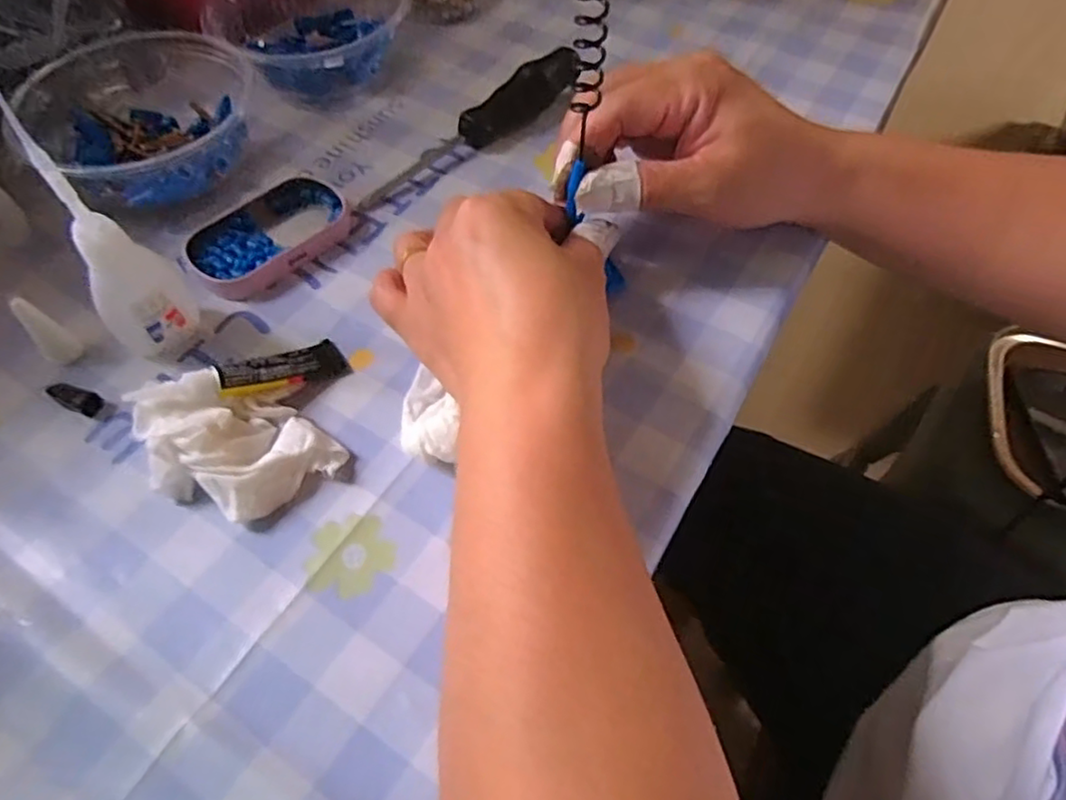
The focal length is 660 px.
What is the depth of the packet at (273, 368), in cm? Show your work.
Edges: (219, 384), (343, 355)
Real size ~ 5.5 cm
Apparent size = sqrt((343 - 219)**2 + (384 - 355)**2) = 127 px
Depth = focal length * real size / apparent size = 660 * 5.5 / 127 = 28.6 cm
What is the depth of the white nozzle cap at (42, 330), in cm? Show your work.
Edges: (9, 300), (80, 357)
Real size ~ 3.9 cm
Apparent size = sqrt((80 - 9)**2 + (357 - 300)**2) = 91 px
Depth = focal length * real size / apparent size = 660 * 3.9 / 91 = 28.3 cm
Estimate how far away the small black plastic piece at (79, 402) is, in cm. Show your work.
Edges: (46, 387), (103, 409)
Real size ~ 2.6 cm
Apparent size = sqrt((103 - 46)**2 + (409 - 387)**2) = 61 px
Depth = focal length * real size / apparent size = 660 * 2.6 / 61 = 28.1 cm
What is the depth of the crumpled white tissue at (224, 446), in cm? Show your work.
Edges: (146, 384), (332, 477)
Real size ~ 8.1 cm
Apparent size = sqrt((332 - 146)**2 + (477 - 384)**2) = 208 px
Depth = focal length * real size / apparent size = 660 * 8.1 / 208 = 25.7 cm
